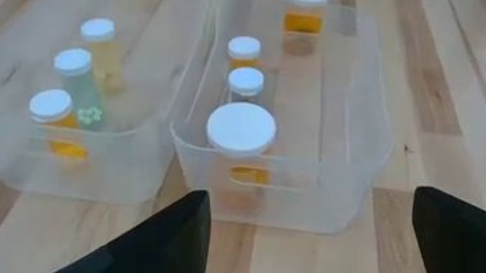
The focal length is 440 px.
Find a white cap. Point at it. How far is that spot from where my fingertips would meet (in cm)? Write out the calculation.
Where the fingertips would meet: pixel (309, 208), depth ≈ 11.0 cm
White cap: pixel (243, 127), depth ≈ 28.6 cm
Ahead = object depth - fingertip depth = 28.6 - 11.0 = 17.6 cm
Right of the fingertips ≈ -2.7 cm
Down from the fingertips ≈ -2.2 cm
Straight-line distance = √(ahead² + right² + down²) = √(17.6² + (-2.7)² + (-2.2)²) = 17.9 cm
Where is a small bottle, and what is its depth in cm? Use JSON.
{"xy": [51, 105], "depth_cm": 29.3}
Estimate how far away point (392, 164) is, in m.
0.369
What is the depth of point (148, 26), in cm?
49.3
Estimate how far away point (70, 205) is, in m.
0.316
